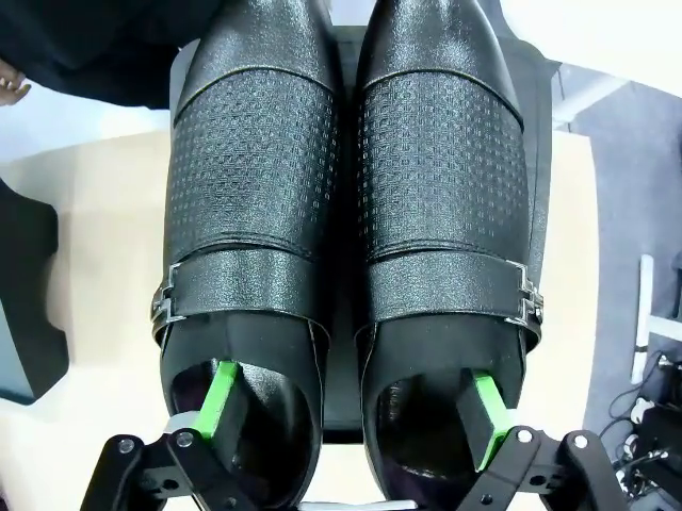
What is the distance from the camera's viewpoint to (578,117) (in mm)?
1030

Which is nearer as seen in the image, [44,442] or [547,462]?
[547,462]

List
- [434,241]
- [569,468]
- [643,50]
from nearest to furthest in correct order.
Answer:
1. [569,468]
2. [434,241]
3. [643,50]

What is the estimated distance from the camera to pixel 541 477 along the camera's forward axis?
82mm

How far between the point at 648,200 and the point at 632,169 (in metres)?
0.129

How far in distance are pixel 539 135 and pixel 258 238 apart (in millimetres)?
162

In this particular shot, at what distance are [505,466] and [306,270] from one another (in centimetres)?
8.2

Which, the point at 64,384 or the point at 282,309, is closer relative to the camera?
the point at 282,309

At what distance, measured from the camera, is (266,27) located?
135 mm

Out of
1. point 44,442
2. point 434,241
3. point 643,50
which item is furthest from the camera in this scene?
point 44,442

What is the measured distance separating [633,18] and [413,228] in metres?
0.429

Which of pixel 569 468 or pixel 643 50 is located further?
pixel 643 50

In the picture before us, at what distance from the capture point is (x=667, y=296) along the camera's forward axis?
106.2 centimetres

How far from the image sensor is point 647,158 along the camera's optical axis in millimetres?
1038

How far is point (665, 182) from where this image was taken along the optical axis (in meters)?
1.042

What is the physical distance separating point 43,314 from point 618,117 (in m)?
1.553

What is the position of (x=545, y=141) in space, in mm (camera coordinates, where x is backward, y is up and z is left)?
(-184, 67, -111)

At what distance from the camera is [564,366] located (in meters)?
0.299

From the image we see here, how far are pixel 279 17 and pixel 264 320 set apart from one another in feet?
0.398

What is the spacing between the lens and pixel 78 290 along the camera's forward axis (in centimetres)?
30.7

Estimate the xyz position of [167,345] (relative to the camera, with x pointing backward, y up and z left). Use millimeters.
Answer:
(-118, -28, 58)

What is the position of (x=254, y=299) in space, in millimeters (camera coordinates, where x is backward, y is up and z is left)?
(-113, -11, 26)

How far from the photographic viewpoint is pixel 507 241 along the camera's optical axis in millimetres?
116
